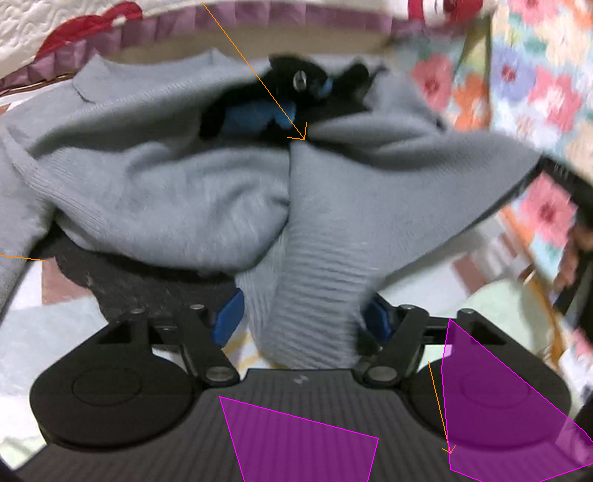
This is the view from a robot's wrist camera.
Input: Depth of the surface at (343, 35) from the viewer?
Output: around 42.5 cm
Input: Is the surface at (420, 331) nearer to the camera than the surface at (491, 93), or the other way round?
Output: the surface at (420, 331)
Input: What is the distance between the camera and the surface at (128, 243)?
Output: around 14.1 cm
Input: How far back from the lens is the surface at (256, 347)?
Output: around 16.1 cm
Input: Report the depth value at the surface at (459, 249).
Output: around 32.5 cm
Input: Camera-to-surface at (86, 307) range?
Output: around 13.9 cm
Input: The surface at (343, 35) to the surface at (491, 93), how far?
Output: around 38.4 cm
